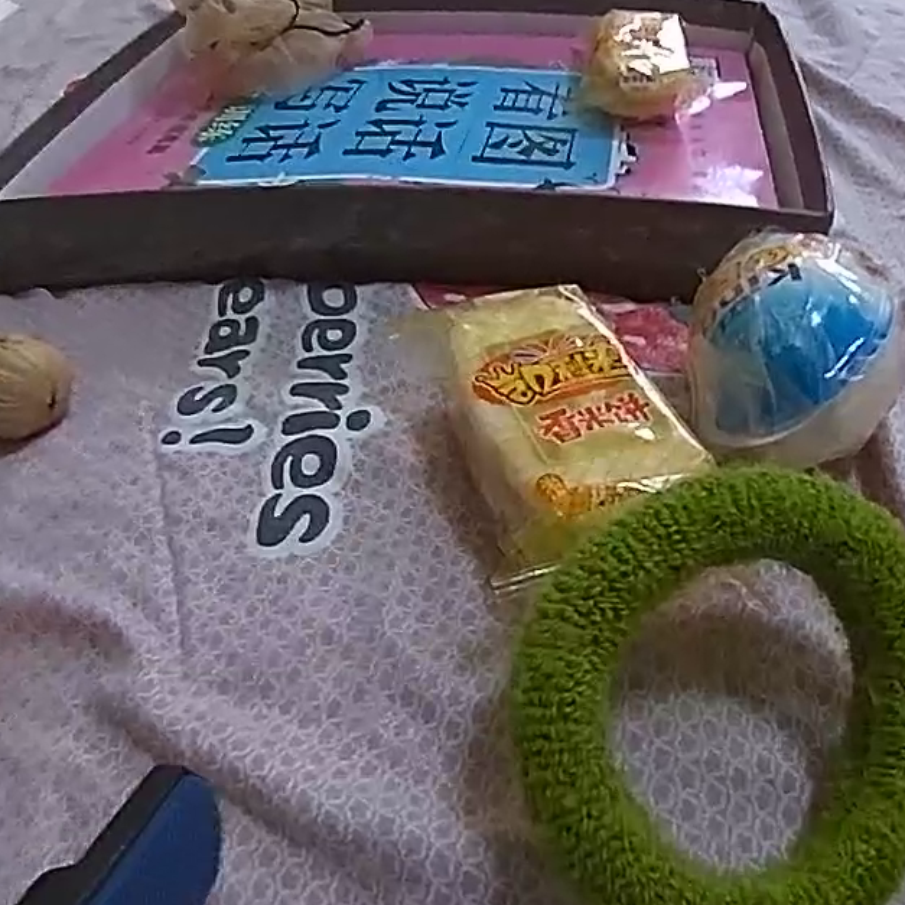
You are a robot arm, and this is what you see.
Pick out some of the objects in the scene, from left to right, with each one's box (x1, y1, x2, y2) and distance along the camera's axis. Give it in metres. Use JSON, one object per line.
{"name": "yellow snack packet", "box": [423, 287, 713, 585], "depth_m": 0.170}
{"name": "yellow snack packet", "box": [579, 10, 701, 121], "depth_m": 0.317}
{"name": "blue wrapped ball", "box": [688, 234, 899, 468], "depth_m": 0.169}

